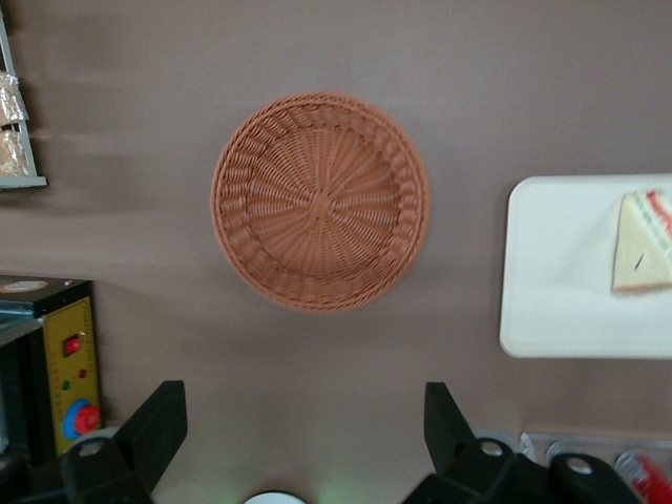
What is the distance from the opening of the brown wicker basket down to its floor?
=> 5 centimeters.
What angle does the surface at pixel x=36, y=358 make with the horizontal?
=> 67°.
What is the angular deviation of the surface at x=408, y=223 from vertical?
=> 37°.
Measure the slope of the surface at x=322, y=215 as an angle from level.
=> 1°.
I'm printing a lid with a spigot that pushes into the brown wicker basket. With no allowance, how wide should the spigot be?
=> 27 centimeters.
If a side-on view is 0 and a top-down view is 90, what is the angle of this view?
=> 79°.
